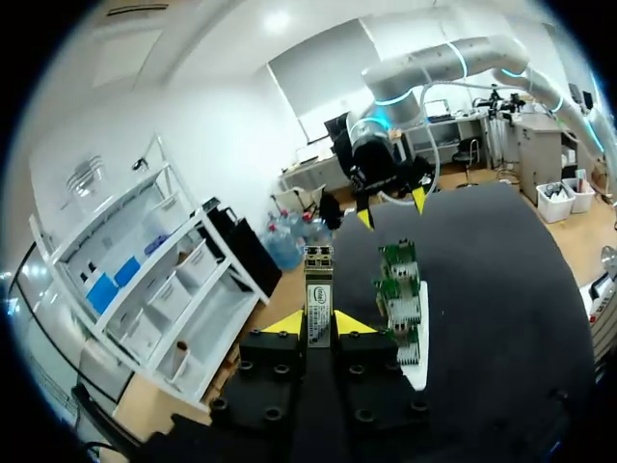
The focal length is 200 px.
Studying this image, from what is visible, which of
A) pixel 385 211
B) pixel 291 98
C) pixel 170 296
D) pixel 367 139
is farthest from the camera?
pixel 291 98

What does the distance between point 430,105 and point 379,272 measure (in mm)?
2581

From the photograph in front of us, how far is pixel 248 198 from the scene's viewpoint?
7.494 ft

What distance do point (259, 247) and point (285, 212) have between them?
550 mm

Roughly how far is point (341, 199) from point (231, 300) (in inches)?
87.49

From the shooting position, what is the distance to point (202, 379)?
1.016 metres

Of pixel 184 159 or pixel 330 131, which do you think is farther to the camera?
pixel 330 131

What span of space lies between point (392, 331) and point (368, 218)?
0.702 ft

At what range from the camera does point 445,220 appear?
0.515 meters

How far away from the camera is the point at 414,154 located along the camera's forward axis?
7.303 ft

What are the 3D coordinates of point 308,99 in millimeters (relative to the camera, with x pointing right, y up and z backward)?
(-142, 2109, -2635)

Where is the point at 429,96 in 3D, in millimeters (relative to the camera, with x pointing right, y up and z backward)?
(1500, 1872, -1947)

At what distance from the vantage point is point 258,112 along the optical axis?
8.370ft

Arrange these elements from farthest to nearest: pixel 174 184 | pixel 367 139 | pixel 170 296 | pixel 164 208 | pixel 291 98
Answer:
pixel 291 98, pixel 174 184, pixel 164 208, pixel 170 296, pixel 367 139

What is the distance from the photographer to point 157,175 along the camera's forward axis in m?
1.147

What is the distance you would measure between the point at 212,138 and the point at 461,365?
2.562 metres

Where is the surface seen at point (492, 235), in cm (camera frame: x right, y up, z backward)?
(44.7, 0.0, -37.9)

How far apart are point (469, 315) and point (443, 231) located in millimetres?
272

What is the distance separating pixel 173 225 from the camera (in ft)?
3.828

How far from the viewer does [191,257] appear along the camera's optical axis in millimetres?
1193

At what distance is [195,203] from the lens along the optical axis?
1.269 metres

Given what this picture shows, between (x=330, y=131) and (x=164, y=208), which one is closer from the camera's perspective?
(x=164, y=208)

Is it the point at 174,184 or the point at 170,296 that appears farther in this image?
the point at 174,184
